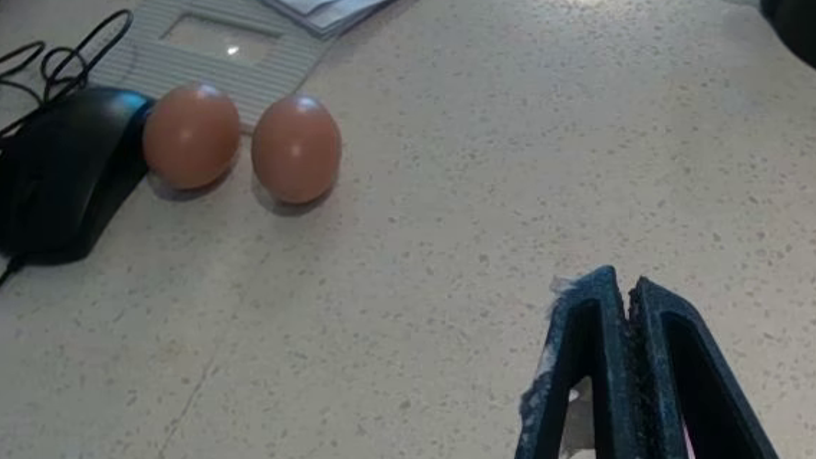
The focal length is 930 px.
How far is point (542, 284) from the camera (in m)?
0.444
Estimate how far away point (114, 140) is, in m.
0.465
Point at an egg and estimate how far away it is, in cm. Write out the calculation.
Location: (298, 133)
Edges: (296, 95), (296, 203)
Size in pixels = 203 - 95 = 108 px
True size ~ 5.4 cm
Distance from the camera = focal length * true size / size in pixels = 930 * 5.4 / 108 = 46.5 cm
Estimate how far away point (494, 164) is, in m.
0.492
